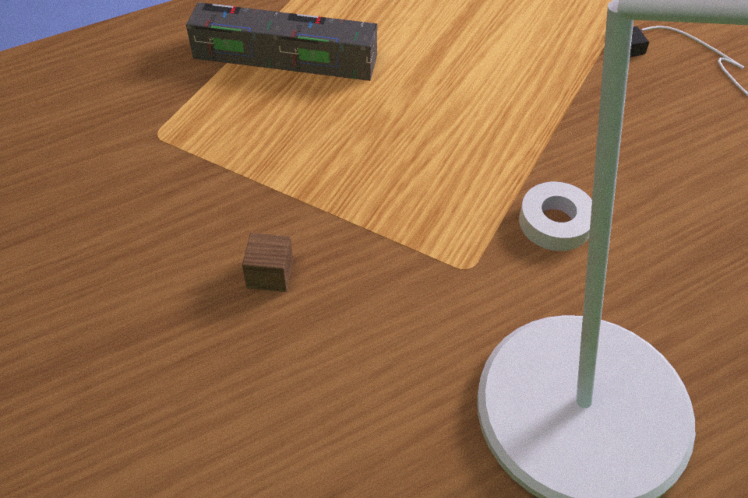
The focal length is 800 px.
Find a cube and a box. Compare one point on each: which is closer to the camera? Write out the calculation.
Cube: pixel (268, 262), depth ≈ 66.5 cm
Box: pixel (283, 40), depth ≈ 83.4 cm
Compare the depths: 66.5 < 83.4
Answer: cube
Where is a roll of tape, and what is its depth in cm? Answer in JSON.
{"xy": [550, 229], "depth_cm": 71.0}
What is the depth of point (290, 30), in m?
0.835
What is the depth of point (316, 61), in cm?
84.8
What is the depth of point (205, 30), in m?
0.842
